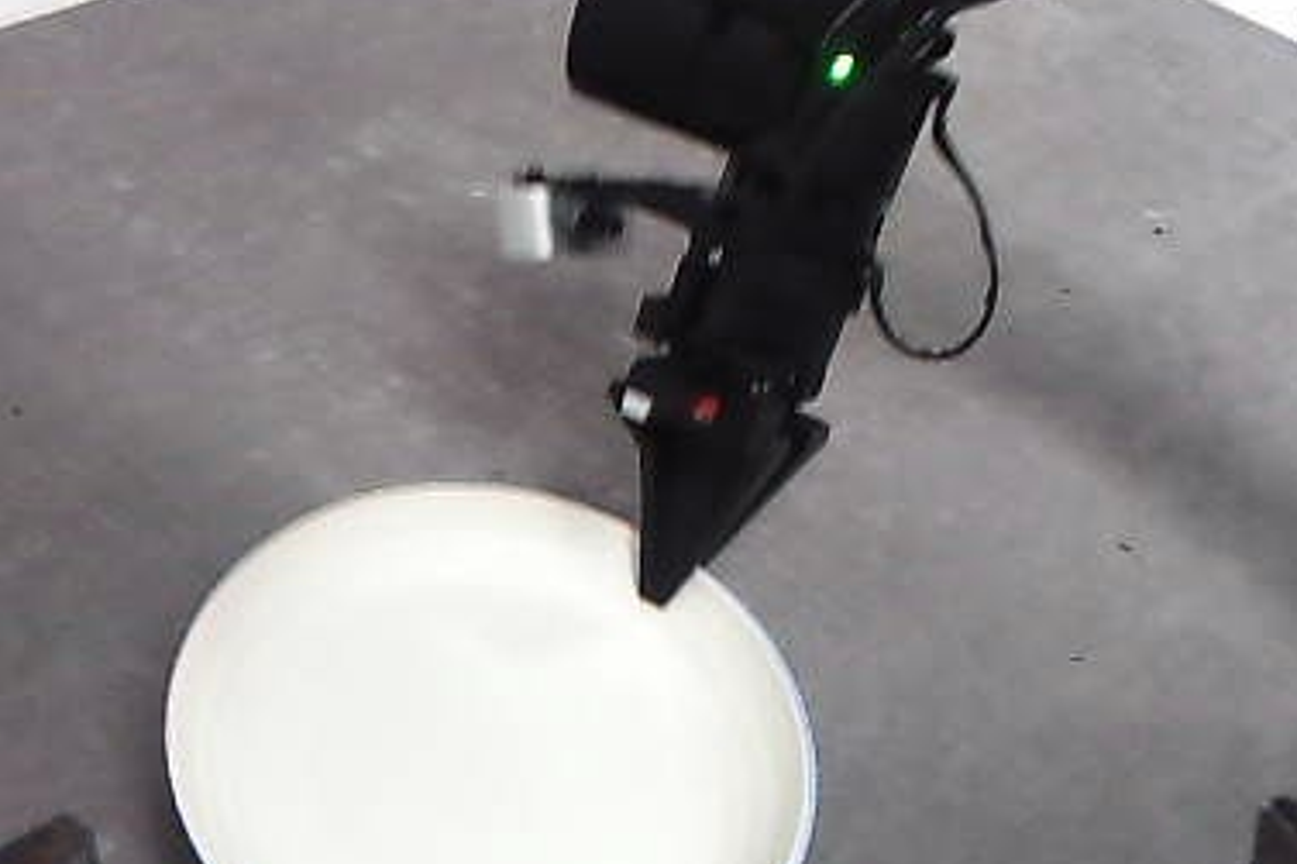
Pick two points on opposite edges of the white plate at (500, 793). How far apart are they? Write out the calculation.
True span ≈ 21.9 cm
Opposite edges: (170, 765), (813, 765)
Apparent span = 813 − 170 = 643 px
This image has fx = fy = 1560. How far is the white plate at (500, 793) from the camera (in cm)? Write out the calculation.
Distance = focal length × true span / apparent span = 1560 × 21.9 / 643 = 53.1 cm
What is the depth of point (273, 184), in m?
0.81
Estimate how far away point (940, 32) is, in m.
0.47
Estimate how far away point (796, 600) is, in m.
0.64
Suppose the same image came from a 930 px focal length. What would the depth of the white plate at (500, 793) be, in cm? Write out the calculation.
Distance = focal length × true span / apparent span = 930 × 21.9 / 643 = 31.7 cm
